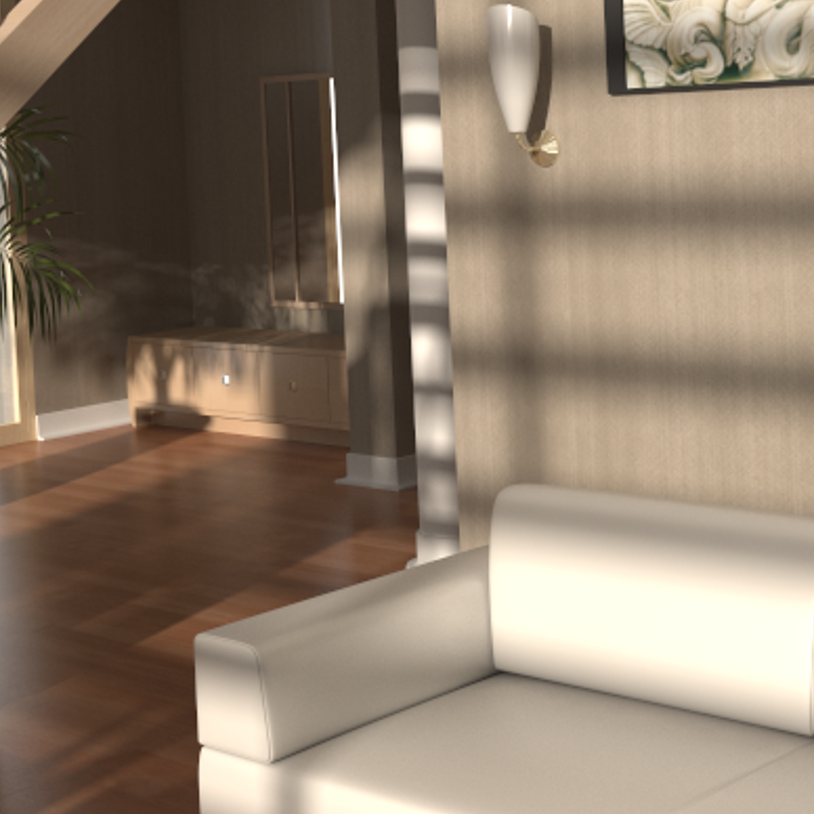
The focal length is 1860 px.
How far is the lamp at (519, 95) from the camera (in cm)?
404.4
